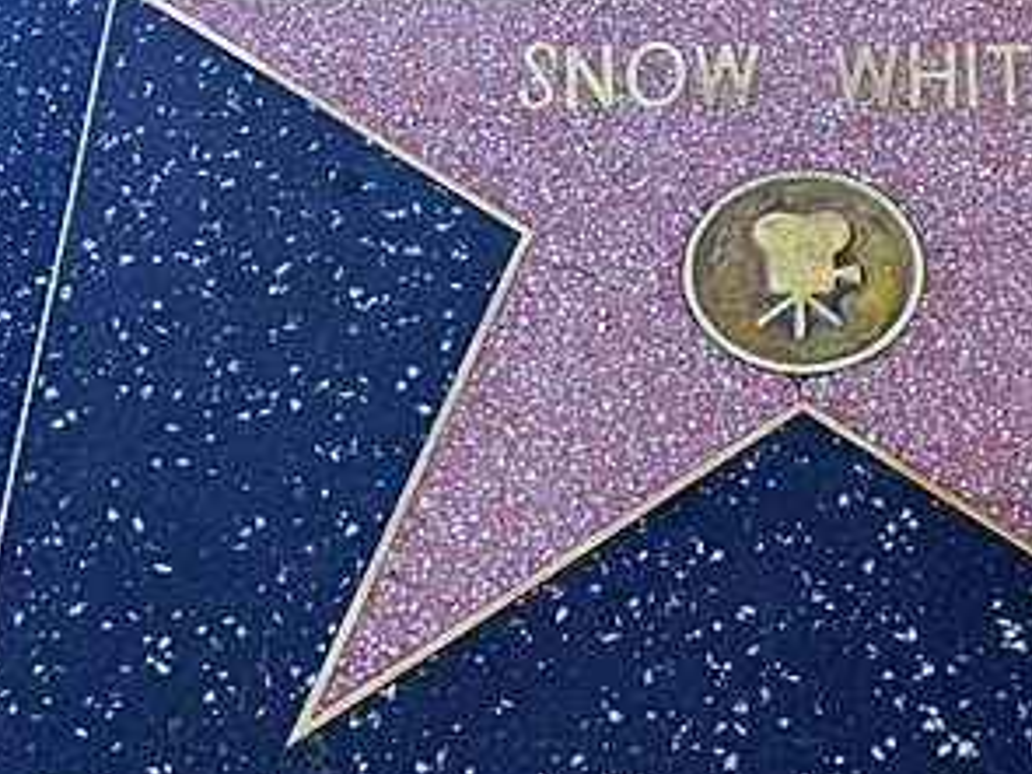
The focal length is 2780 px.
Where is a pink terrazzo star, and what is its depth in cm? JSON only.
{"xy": [956, 166], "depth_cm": 180.7}
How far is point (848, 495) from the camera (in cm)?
170.7
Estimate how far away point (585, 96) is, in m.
1.835
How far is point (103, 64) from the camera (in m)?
1.865
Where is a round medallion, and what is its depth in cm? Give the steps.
Pixel: (802, 271)
Edges: (683, 271), (925, 271)
Span in the image = 925 - 683 = 242 px
Physical span: about 15.4 cm
Depth = focal length * physical span / span in the image = 2780 * 15.4 / 242 = 176.9 cm
